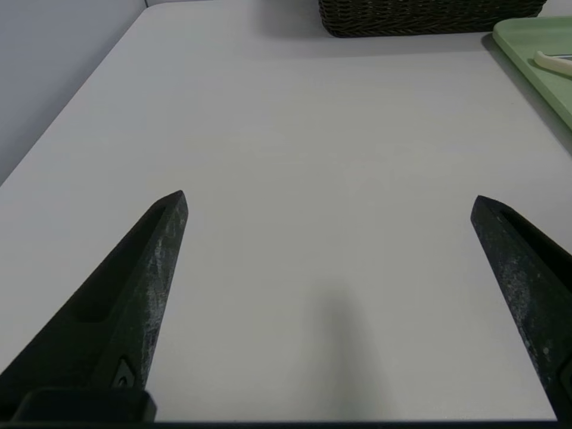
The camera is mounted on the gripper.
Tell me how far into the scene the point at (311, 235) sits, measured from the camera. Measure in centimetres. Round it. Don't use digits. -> Twenty-three centimetres.
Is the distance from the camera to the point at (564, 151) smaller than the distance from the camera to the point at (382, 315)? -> No.
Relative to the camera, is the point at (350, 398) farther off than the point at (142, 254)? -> Yes.
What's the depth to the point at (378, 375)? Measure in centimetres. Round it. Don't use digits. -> Seventeen centimetres.
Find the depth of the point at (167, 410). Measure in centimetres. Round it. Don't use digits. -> Seventeen centimetres.
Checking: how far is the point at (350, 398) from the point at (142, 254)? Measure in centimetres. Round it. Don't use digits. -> Twelve centimetres.
